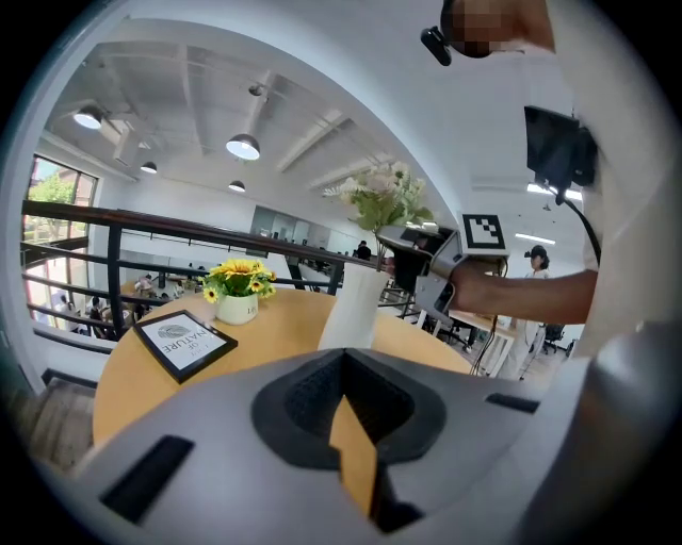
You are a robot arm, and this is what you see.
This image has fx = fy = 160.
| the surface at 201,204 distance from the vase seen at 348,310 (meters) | 6.07 |
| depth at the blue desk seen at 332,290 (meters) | no blue desk in this image |
